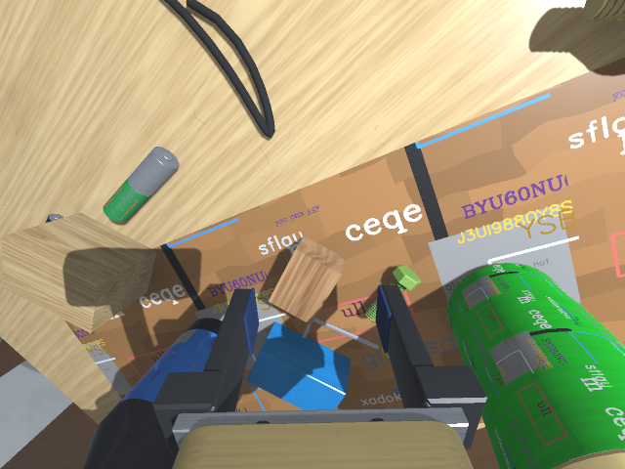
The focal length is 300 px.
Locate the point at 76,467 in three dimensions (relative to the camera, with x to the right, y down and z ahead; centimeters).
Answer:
(-136.2, 134.5, 173.8)

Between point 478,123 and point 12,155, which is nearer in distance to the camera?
point 478,123

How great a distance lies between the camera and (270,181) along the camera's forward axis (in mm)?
200

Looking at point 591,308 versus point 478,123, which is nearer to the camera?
point 478,123

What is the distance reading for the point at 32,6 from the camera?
0.631ft

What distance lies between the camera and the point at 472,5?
14.7cm

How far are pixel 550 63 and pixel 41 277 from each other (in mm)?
319

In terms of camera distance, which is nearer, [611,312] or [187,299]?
[611,312]

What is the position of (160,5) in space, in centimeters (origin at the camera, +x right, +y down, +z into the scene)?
(-8.9, -13.4, 17.7)

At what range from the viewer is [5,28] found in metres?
0.202

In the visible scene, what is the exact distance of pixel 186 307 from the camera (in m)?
0.254

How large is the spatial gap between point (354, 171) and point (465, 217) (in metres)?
0.073

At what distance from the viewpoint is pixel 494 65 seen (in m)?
0.154

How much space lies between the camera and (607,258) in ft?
0.570

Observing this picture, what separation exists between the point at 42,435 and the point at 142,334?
2.219 m

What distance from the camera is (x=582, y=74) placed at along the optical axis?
148mm

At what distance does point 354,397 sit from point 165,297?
0.179 meters
